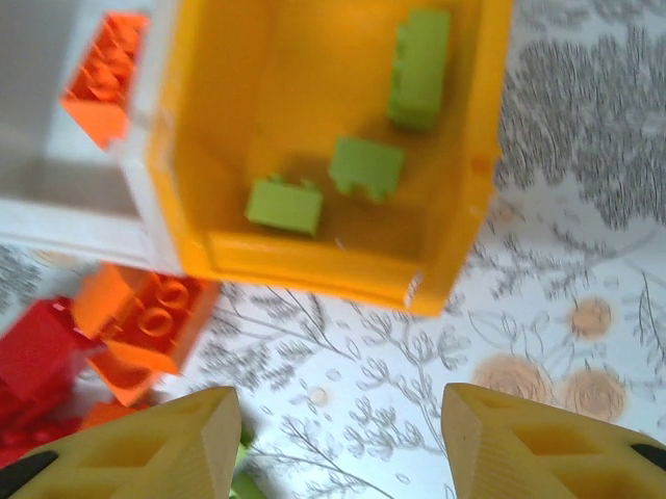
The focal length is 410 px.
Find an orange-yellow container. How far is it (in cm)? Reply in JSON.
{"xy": [272, 78], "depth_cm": 22.3}
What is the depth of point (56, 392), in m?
0.208
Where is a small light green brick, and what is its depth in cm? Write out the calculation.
Location: (278, 205)
Edges: (251, 196), (321, 211)
Span in the image = sqrt((321 - 251)**2 + (211 - 196)**2) = 72 px
Actual span ~ 3.3 cm
Depth = focal length * actual span / span in the image = 410 * 3.3 / 72 = 18.8 cm
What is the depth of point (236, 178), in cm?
20.7
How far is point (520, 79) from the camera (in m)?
0.216
